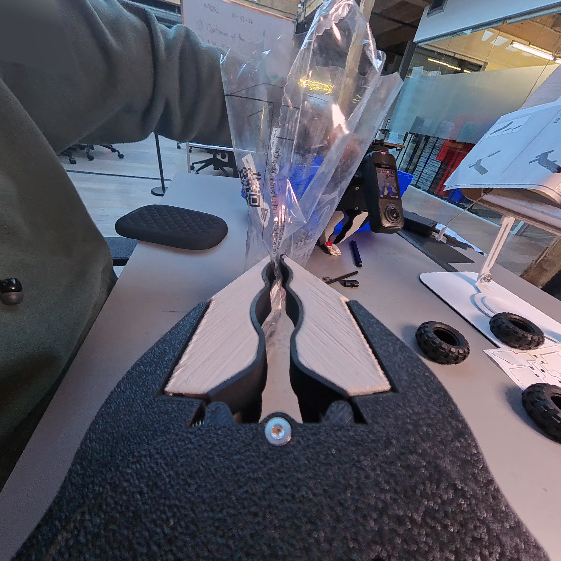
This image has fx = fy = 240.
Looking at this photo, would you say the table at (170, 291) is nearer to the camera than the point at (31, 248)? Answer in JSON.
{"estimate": false}
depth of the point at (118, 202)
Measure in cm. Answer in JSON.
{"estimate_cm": 213}
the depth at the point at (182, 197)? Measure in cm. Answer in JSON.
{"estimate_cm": 58}
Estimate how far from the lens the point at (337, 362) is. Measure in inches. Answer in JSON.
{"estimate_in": 3}
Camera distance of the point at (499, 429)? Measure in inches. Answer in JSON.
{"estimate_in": 9}
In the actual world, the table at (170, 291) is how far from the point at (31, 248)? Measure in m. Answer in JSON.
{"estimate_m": 0.13}
